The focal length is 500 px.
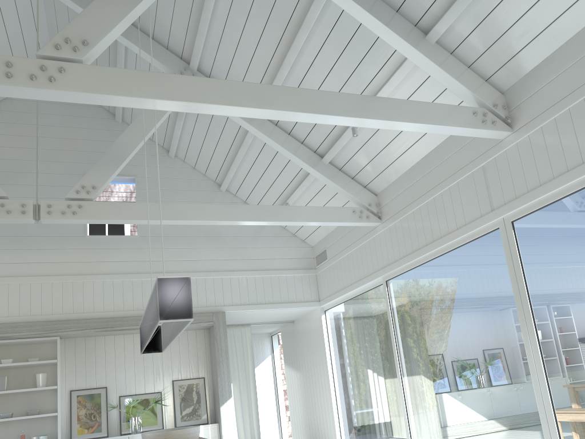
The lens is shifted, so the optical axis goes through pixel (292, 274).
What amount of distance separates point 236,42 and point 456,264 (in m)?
3.37

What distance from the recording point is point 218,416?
24.7 feet

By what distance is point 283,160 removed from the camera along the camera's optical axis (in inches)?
274

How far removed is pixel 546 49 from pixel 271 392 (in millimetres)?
8587

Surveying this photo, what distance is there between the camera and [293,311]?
8533 mm

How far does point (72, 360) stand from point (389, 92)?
565 centimetres

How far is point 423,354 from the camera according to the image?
579cm

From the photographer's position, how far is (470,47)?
14.1 feet

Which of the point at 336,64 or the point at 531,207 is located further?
the point at 336,64

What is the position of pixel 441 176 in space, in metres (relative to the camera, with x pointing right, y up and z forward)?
(1.58, 1.04, 5.34)

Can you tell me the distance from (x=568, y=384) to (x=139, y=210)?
4.42 metres

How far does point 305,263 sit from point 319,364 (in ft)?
5.67

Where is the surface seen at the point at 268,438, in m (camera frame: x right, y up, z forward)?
(-0.50, -3.48, 10.70)

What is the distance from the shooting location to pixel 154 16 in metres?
5.77

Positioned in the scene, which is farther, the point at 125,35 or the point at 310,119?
the point at 125,35

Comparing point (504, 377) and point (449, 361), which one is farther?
point (449, 361)

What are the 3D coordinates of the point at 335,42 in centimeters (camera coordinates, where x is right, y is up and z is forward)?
(41, 226, 489)

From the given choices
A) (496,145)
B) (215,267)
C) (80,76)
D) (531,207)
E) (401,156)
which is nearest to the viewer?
(80,76)

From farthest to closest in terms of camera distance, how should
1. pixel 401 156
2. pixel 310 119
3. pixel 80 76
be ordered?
pixel 401 156 → pixel 310 119 → pixel 80 76

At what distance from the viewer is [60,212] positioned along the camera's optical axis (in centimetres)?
520

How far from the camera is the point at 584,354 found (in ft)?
12.6

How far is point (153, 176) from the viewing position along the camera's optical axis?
26.4 feet

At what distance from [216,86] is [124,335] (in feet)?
16.7
